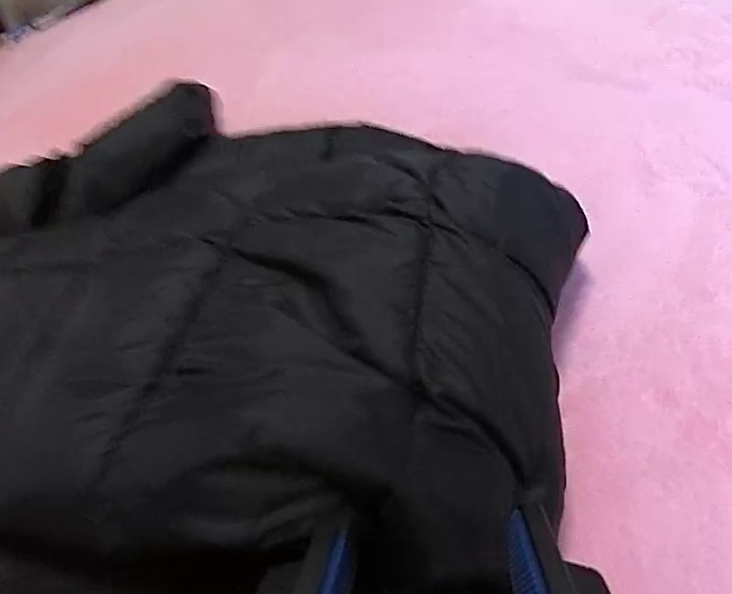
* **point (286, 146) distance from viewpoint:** 12 inches
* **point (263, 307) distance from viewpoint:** 7 inches
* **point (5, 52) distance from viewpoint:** 51 inches
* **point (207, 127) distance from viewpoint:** 13 inches
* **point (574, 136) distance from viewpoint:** 12 inches
